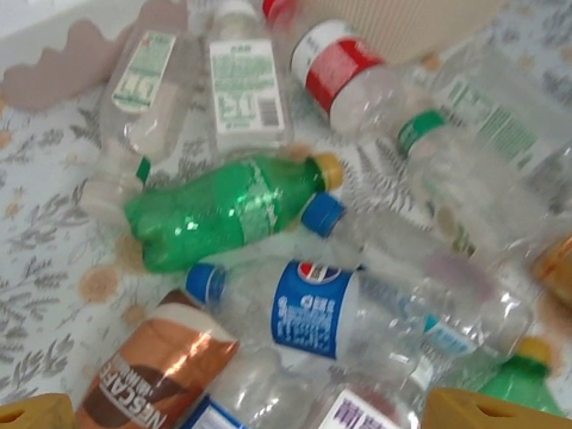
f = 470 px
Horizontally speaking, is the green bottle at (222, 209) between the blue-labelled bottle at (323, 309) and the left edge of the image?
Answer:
yes
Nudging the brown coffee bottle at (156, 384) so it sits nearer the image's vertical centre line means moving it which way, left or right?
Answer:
right
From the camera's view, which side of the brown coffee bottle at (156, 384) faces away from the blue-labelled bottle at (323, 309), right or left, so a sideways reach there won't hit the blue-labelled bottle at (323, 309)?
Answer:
left
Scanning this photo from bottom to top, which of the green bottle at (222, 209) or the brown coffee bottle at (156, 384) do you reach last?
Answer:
the green bottle
